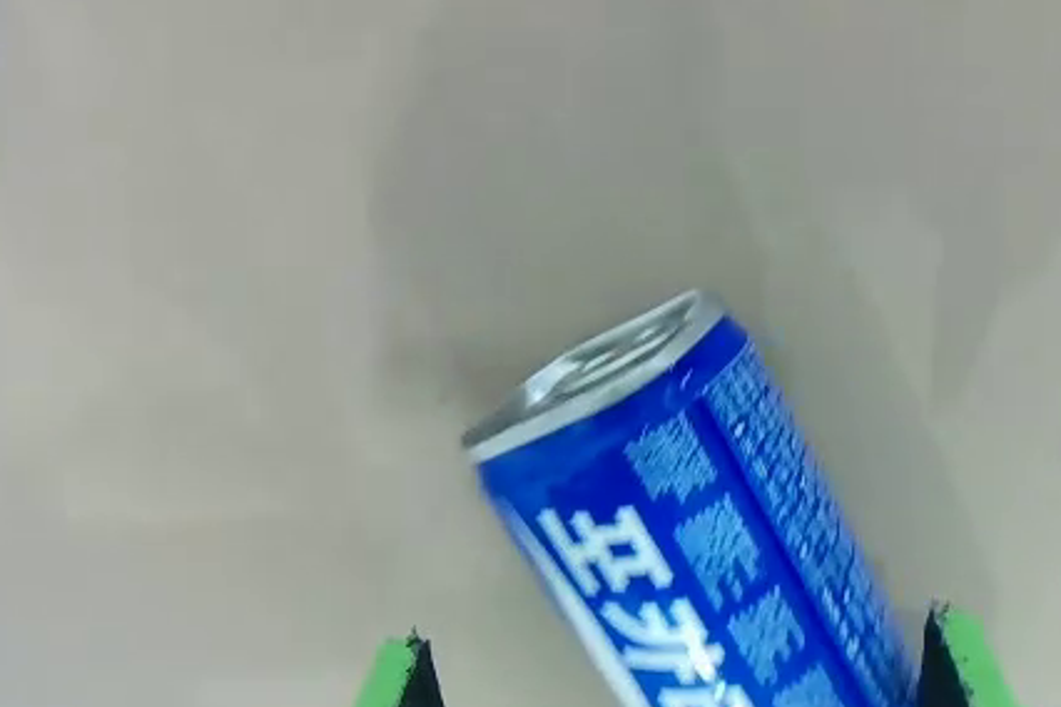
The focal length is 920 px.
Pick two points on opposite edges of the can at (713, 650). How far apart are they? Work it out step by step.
Real size ≈ 4.9 cm
Endpoints: (622, 703), (866, 562)
Size in the image = sqrt((866 - 622)^2 + (703 - 562)^2) = 282 px
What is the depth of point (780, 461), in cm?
14.5
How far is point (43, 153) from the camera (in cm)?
15.8
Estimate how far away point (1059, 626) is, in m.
0.203
